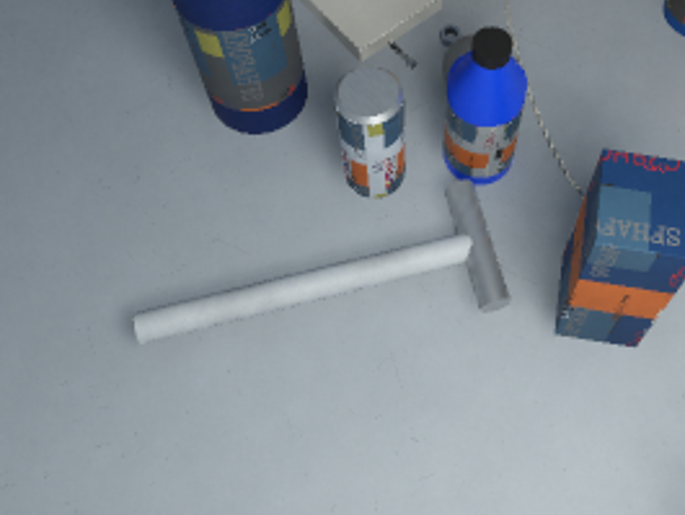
How far is the point at x=461, y=169 from me, looking through this camera, in centimetres? No need to be exact. Write numbers in words. seventy-seven centimetres
Now find how far the point at x=293, y=65 is from the hammer near x=347, y=278. I need it in centimetres. No need to be exact. Write numbers in words. nineteen centimetres
What's the distance between the point at x=663, y=172 and the point at x=495, y=125, in centimetres? No need to be exact. Write numbers in words. sixteen centimetres
Does the point at x=531, y=117 or the point at x=588, y=319 sit farther from the camera? the point at x=531, y=117
